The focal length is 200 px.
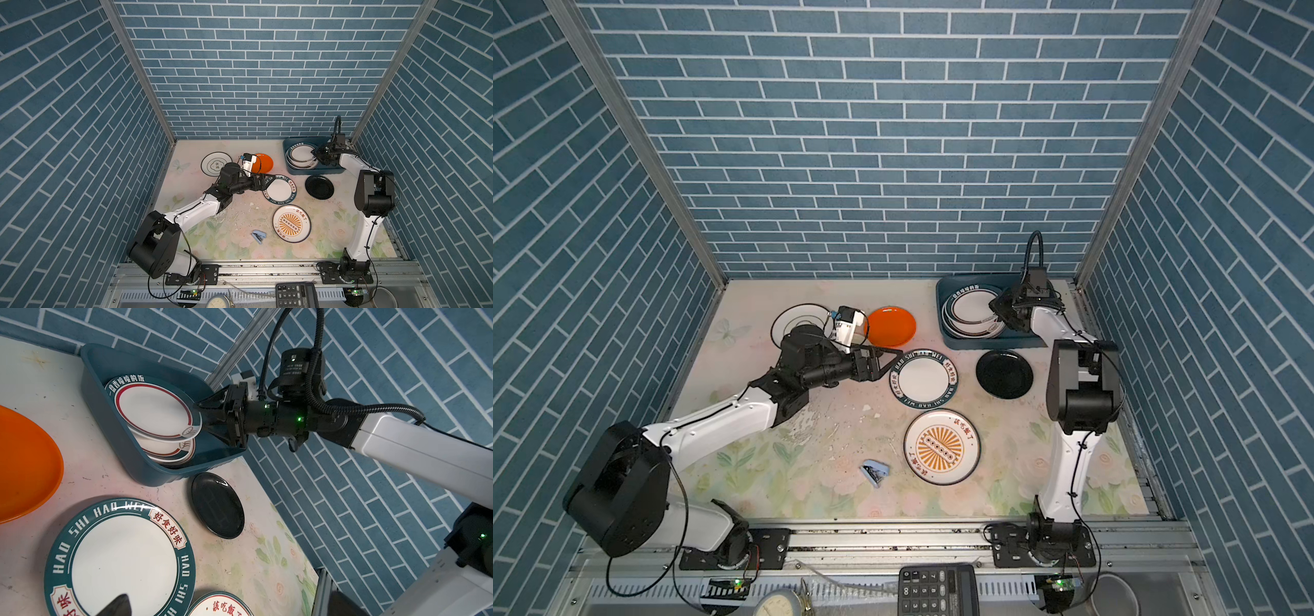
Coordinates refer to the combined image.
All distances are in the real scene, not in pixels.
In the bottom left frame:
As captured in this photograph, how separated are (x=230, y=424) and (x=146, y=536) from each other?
21.3 cm

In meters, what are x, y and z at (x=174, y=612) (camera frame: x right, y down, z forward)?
(-0.097, 0.188, 0.244)

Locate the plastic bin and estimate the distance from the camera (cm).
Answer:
[97,394], 29.6 cm

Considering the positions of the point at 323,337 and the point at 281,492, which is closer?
the point at 323,337

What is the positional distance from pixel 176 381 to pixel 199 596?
461 millimetres

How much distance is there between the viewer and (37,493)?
0.688 feet

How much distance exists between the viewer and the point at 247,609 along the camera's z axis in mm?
333

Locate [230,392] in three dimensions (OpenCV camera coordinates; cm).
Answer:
(-2.9, -10.7, 35.3)

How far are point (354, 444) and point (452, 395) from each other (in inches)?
15.90

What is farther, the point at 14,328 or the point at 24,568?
the point at 14,328

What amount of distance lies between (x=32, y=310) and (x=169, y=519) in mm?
380

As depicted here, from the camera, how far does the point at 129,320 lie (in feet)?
1.416

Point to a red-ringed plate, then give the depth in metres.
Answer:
(154, 412), 0.418 metres

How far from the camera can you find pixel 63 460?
260mm

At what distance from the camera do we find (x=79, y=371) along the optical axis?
14.43 inches

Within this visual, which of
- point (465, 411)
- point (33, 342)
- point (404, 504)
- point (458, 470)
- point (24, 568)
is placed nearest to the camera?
point (24, 568)

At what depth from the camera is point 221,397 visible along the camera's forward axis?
0.367m

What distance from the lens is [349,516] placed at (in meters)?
0.643

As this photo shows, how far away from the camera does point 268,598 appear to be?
40.9 cm
